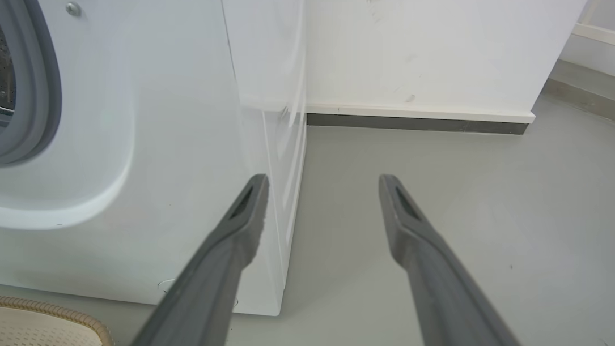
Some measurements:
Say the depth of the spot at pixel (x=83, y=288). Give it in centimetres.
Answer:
Approximately 44 cm.
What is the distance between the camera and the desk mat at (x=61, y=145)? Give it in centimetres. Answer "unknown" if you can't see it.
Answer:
unknown
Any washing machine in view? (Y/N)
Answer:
Y
